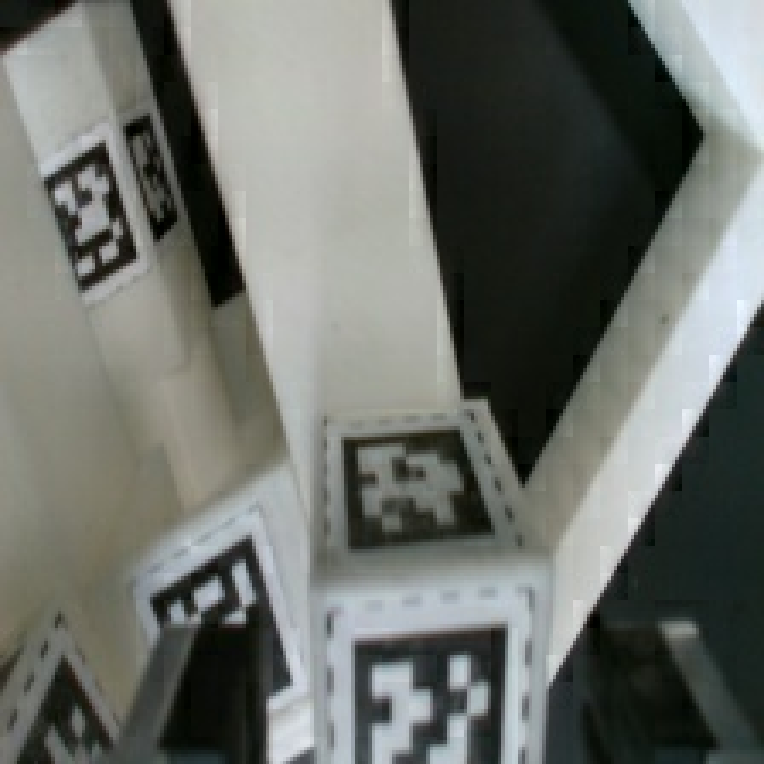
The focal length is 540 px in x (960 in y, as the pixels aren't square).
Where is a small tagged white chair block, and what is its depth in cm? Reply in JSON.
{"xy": [431, 578], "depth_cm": 6.6}
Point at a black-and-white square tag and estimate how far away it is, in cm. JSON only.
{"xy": [141, 134], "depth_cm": 15.9}
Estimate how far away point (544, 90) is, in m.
0.184
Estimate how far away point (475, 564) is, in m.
0.066
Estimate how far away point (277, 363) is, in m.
0.089
